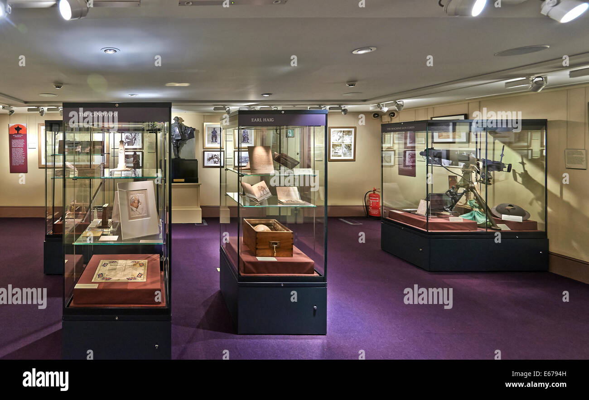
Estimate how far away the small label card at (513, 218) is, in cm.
576.2
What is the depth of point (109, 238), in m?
2.672
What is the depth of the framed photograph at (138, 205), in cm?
266.8
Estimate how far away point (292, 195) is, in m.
3.520
